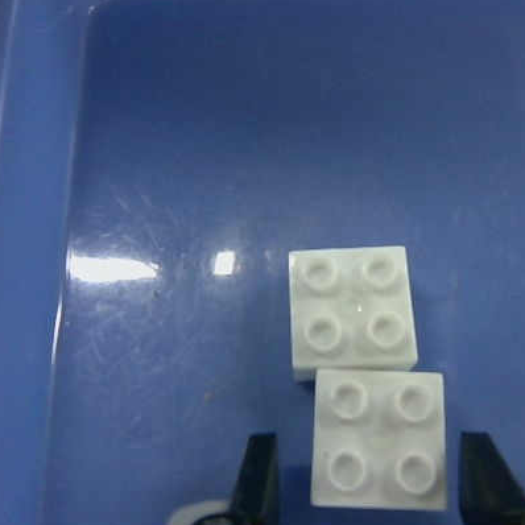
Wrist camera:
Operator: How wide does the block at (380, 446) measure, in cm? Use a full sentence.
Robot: Measured across, the block at (380, 446) comes to 3.1 cm.
